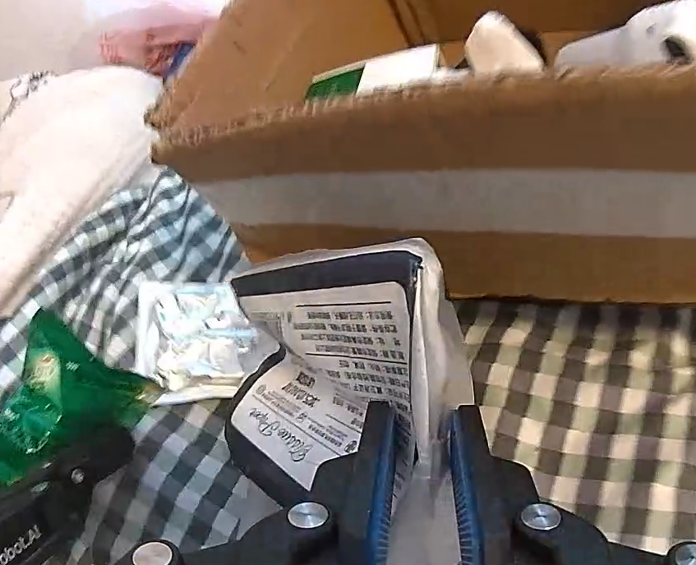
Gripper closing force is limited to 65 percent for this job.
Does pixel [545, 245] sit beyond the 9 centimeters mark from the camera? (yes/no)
Yes
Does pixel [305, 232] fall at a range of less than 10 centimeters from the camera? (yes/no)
No
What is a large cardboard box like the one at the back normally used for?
Storing or shipping things
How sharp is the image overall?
Somewhat soft and grainy
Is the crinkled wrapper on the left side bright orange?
No, the crinkled wrapper on the left is green.
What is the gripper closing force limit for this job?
The gripper closing force is limited to 65 percent.
